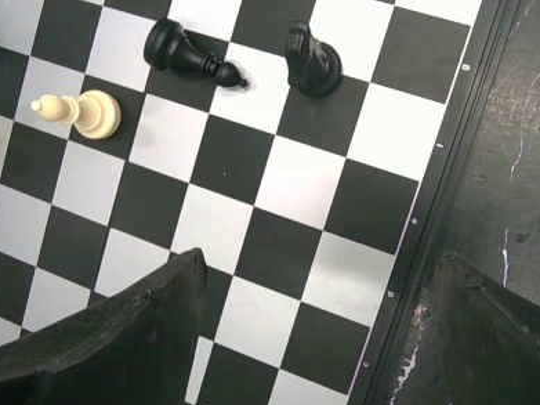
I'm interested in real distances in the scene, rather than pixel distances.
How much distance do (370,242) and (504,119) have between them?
0.085 metres

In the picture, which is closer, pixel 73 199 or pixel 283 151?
pixel 283 151

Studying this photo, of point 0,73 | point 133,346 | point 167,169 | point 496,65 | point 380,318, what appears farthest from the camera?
point 0,73

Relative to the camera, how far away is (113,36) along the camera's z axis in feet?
0.921

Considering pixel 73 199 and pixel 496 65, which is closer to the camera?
pixel 496 65

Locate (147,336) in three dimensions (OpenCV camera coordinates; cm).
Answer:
(-2.2, 2.5, 10.3)

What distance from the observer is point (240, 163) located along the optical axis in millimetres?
263

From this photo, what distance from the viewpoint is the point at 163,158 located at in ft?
0.905

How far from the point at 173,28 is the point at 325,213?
0.109 metres

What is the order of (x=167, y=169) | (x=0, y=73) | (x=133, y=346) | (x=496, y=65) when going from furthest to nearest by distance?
1. (x=0, y=73)
2. (x=167, y=169)
3. (x=496, y=65)
4. (x=133, y=346)

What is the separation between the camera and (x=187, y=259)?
13.7cm

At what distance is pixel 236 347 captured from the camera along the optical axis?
27.0 cm

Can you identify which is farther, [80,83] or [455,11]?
[80,83]

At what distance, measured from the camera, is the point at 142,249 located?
0.283 meters

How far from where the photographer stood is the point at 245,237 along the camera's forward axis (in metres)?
0.265

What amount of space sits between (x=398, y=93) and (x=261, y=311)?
12.2 cm

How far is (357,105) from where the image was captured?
24.4 cm

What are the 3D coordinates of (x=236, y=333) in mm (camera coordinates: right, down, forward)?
(-16, 64, 270)

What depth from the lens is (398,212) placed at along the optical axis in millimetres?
241

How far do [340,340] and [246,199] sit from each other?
3.16 inches

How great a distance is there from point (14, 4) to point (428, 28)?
218mm

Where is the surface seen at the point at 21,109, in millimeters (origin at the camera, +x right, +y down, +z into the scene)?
(-132, -50, 301)

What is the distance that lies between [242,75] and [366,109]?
0.062 m
